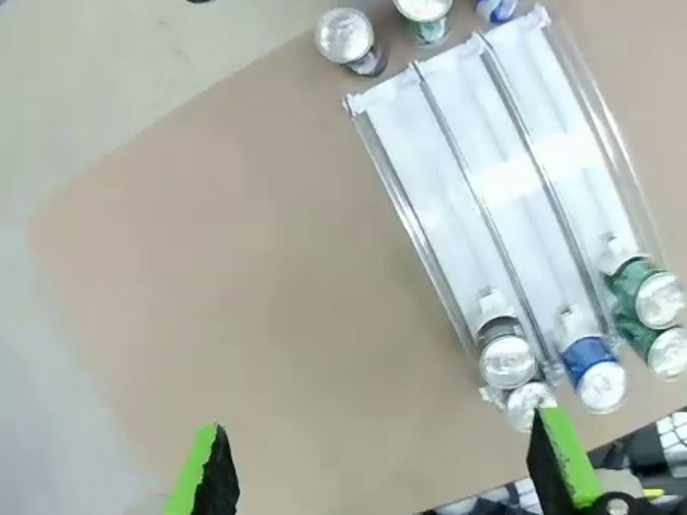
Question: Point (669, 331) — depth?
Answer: 0.43 m

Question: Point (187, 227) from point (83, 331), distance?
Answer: 0.24 m

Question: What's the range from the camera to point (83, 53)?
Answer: 1.57 m

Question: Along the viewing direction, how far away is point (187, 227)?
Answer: 0.65 m

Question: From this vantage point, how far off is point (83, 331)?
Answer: 0.71 m

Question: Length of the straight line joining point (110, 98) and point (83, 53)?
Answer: 0.20 m

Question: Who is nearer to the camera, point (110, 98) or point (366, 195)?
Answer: point (366, 195)

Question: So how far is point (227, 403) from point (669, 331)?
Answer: 0.53 m

